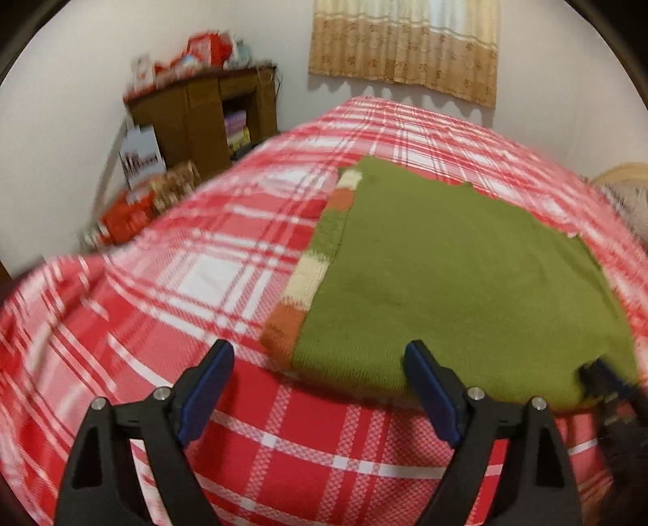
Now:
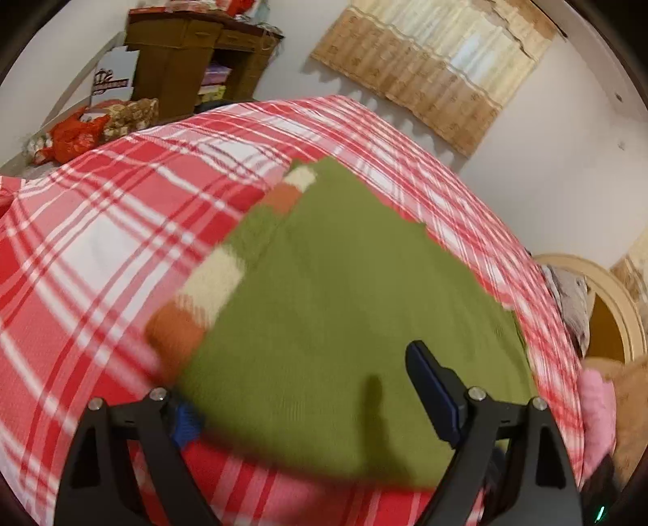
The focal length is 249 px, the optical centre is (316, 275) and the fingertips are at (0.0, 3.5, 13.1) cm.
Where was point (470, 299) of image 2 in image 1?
[533, 236]
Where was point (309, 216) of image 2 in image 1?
[367, 207]
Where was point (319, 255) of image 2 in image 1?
[386, 231]
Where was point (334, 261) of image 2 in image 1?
[399, 233]
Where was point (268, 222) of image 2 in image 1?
[336, 221]
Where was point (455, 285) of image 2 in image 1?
[514, 227]
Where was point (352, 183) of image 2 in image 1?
[394, 170]
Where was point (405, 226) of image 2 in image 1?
[453, 191]
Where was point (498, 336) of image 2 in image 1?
[569, 262]
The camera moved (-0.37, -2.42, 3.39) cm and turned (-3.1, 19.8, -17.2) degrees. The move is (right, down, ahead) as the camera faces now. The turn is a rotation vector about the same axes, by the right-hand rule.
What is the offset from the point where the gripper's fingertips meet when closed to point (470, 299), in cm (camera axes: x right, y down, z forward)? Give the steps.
Same point in image 1: (533, 236)
Lens distortion: too large to triangulate
Depth by eye: about 26.0 cm
Right of the camera: about 18.9 cm
Down from the camera: about 2.8 cm
From the fingertips = (right, down, depth) - fingertips = (18.9, 2.8, 26.0) - (0.0, 3.5, 13.1) = (18.9, -0.7, 12.9) cm
Between the fingers? no
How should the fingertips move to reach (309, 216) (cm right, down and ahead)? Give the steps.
Same point in image 1: (367, 207)
Lens distortion: too large to triangulate
Depth by eye: about 16.9 cm
Right of the camera = (x - centre x) * depth / focal length = (309 - 316) * 16.9 / 249 = -0.5 cm
Down from the camera = (y - centre y) * depth / focal length = (216 - 275) * 16.9 / 249 = -4.0 cm
From the fingertips = (right, down, depth) - fingertips = (-0.5, -4.0, 16.9) - (0.0, 3.5, 13.1) = (-0.5, -7.5, 3.8) cm
Between the fingers? no
